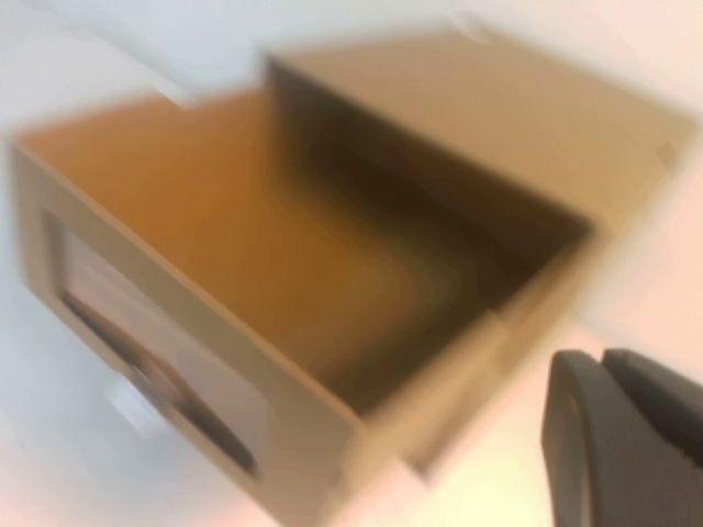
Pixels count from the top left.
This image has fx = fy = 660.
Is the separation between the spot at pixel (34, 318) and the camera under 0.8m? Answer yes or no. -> yes
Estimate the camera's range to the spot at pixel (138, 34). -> 0.961m
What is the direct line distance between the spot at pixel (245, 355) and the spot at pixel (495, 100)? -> 0.347m
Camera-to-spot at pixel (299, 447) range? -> 0.314m
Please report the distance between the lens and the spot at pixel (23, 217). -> 0.392m
